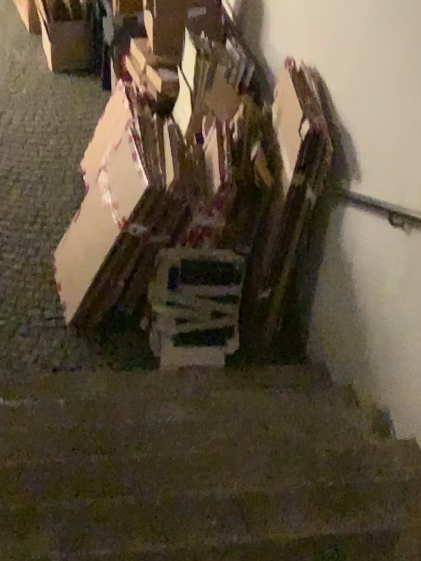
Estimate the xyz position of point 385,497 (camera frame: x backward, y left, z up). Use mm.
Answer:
(-3354, -589, -732)

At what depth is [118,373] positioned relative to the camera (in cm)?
462

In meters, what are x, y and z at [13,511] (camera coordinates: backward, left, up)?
(-3.14, 0.61, -0.71)

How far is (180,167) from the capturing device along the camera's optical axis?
481cm

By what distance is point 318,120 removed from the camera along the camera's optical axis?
14.4ft

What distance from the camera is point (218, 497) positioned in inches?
130

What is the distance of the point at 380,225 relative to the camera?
12.7 ft

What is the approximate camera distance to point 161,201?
4.76 m

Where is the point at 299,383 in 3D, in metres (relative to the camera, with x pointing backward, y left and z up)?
(-4.57, -0.40, -0.46)

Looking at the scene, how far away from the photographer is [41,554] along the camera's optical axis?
2.87 meters

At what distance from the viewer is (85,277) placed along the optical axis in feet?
15.8

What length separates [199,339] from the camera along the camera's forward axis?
471cm
